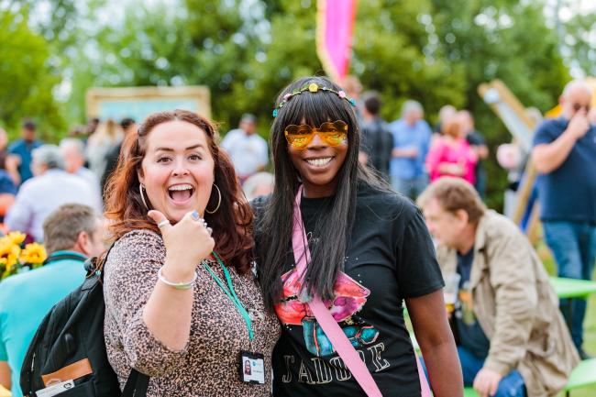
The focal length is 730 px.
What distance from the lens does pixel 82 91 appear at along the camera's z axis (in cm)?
3039

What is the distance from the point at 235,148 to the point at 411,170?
2.93 m

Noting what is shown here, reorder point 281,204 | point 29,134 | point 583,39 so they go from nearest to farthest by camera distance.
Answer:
point 281,204
point 29,134
point 583,39

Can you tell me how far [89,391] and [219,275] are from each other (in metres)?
0.56

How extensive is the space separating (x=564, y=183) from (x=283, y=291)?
4.48m

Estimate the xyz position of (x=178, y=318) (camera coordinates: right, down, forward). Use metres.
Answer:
(-0.33, 0.33, 1.98)

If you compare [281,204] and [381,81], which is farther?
[381,81]

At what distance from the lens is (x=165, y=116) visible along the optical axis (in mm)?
2488

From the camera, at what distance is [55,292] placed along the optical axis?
11.6ft

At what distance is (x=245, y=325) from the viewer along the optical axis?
7.80 feet

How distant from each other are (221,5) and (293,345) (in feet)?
76.1

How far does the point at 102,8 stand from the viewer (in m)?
39.1

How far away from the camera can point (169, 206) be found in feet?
7.72

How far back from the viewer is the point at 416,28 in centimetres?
2384

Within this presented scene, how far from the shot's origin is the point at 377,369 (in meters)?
2.50

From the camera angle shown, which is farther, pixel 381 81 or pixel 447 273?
pixel 381 81

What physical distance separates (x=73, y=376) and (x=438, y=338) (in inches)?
49.5

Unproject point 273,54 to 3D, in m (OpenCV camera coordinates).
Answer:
(-0.75, -4.47, 22.55)

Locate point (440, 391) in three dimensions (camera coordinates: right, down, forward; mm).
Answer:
(518, 704, 2643)

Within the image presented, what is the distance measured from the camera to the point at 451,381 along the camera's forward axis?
8.59 ft

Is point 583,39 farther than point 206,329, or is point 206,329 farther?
point 583,39

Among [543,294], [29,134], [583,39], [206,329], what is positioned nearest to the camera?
[206,329]

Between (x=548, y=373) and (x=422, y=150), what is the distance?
7115 mm
